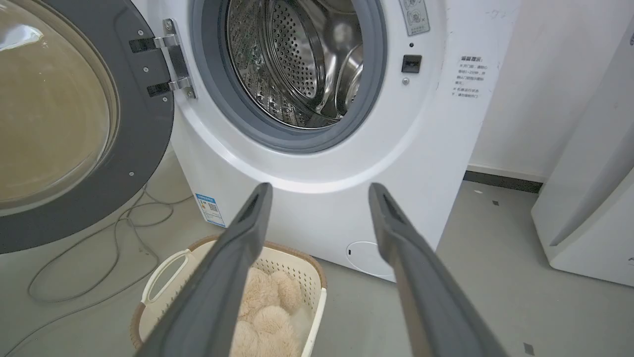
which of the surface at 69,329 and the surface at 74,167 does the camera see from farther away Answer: surface at 69,329
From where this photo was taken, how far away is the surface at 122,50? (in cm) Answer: 37.5
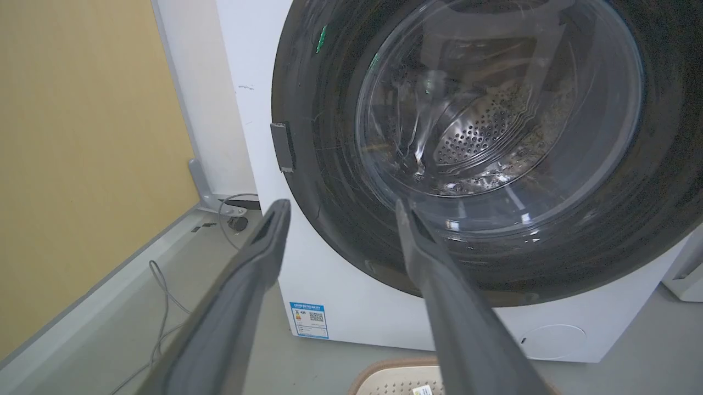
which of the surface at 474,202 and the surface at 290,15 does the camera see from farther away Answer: surface at 474,202
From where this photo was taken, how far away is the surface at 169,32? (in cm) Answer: 81.6
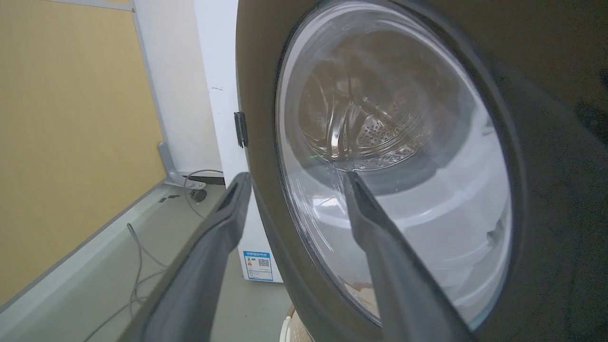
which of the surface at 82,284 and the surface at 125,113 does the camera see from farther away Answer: surface at 125,113
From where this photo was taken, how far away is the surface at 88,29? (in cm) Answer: 67.8
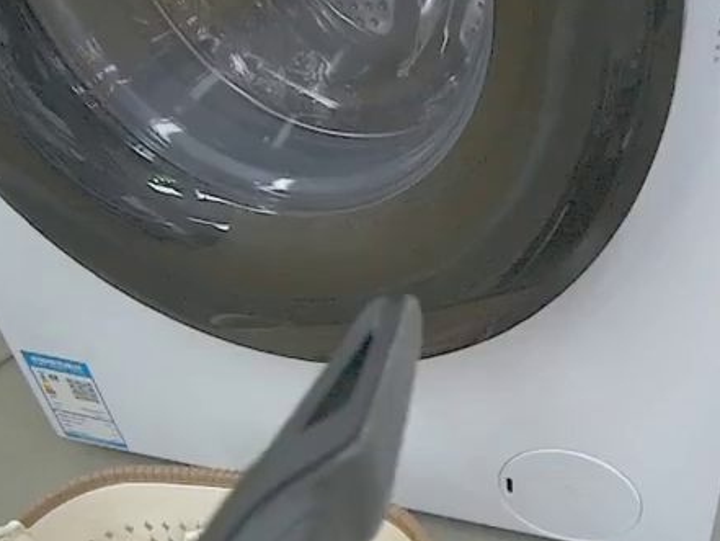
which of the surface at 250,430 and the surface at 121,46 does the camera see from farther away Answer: surface at 250,430
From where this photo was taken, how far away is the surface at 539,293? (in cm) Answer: 44.5
